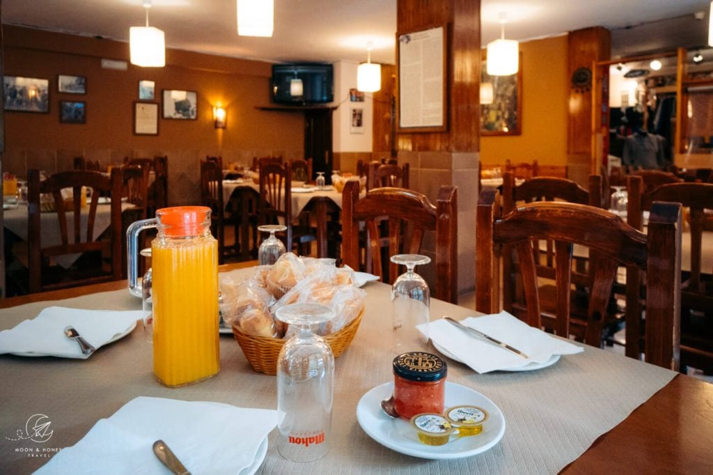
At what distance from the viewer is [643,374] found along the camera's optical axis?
2.85 feet

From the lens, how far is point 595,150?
7.01 metres

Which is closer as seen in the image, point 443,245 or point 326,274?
point 326,274

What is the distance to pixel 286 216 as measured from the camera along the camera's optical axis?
4.32m

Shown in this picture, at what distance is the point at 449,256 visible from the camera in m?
1.47

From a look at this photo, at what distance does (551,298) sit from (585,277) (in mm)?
211

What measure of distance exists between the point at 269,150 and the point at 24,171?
158 inches

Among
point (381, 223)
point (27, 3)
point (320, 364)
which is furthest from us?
point (27, 3)

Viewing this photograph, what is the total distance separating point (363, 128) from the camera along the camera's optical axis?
9.88 meters

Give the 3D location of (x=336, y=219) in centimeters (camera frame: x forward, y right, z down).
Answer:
(473, -18, -16)

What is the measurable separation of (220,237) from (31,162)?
417 centimetres

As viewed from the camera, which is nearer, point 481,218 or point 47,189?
point 481,218

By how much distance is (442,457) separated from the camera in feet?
1.98

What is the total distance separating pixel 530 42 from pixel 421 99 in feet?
14.4

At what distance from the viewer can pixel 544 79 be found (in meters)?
7.66

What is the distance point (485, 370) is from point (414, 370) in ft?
0.81

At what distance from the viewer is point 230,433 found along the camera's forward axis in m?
0.64

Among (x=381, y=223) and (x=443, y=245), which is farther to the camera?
(x=381, y=223)

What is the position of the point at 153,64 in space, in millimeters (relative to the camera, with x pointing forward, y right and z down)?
(5195, -1999, -1704)

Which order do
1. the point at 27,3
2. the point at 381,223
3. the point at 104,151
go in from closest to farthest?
the point at 381,223 → the point at 27,3 → the point at 104,151

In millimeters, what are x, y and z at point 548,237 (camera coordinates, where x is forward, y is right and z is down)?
(1232, 448, -1)

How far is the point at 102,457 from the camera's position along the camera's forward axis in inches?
23.2

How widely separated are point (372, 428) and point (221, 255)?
182 inches
